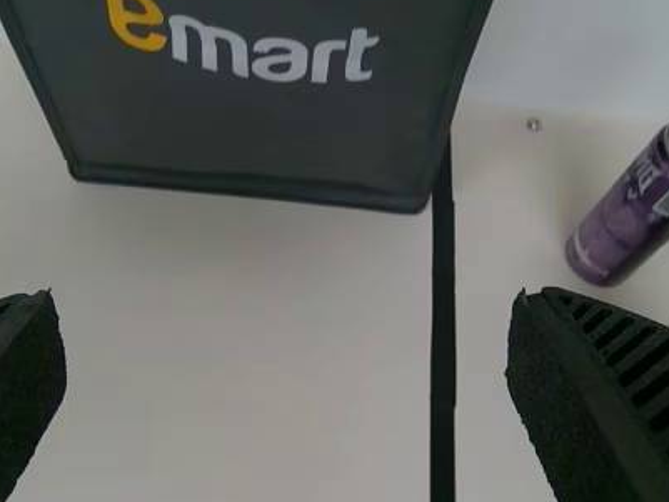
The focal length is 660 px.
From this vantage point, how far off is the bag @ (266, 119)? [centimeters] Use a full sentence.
The bag @ (266, 119) appears at a camera distance of 44.0 cm.
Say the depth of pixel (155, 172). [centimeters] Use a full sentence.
Pixel (155, 172) lies at roughly 51.6 cm from the camera.
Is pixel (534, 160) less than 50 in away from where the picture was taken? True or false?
true
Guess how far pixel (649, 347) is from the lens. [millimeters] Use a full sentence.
The camera is separated from pixel (649, 347) by 91 mm.
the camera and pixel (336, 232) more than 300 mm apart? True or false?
true
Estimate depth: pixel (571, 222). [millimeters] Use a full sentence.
In camera coordinates, pixel (571, 222) has a depth of 561 mm.
